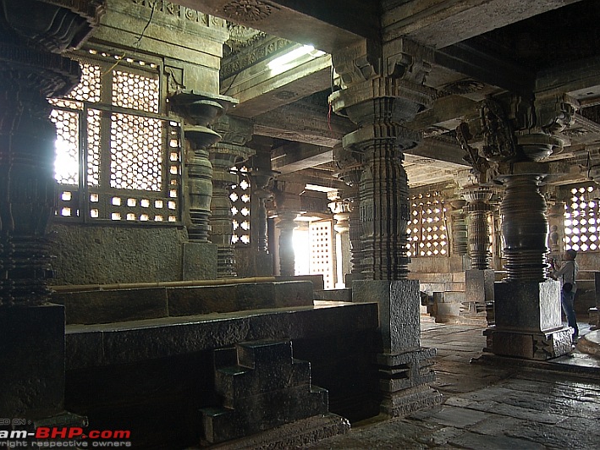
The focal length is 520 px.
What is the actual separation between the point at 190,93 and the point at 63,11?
3.26 m

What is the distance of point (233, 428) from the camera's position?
4.08 m

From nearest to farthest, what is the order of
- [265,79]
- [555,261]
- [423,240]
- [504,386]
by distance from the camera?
1. [504,386]
2. [265,79]
3. [555,261]
4. [423,240]

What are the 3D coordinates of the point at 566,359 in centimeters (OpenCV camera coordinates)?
(380, 191, 732)

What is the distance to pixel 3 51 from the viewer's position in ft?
10.7

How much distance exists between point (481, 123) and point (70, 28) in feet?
20.2

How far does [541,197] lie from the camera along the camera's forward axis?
7.87 metres

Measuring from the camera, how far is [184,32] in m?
7.03

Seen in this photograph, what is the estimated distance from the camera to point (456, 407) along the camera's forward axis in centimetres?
566

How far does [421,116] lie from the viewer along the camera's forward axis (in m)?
9.24

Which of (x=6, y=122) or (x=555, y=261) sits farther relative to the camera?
(x=555, y=261)

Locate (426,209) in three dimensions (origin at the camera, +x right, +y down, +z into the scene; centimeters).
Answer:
(444, -55, 1819)

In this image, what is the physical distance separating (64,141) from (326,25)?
10.0 feet

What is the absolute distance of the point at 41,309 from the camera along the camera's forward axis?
331 centimetres

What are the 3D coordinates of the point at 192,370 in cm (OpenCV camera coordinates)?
(-89, 121, 432)

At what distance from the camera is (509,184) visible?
8021 mm

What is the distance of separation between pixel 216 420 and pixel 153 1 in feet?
17.1

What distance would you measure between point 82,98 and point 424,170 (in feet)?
36.5

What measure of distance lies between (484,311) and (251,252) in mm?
6503

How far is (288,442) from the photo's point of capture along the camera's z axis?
14.2ft

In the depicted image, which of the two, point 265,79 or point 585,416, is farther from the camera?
point 265,79

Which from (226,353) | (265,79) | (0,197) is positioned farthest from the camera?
(265,79)

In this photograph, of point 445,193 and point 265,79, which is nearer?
point 265,79
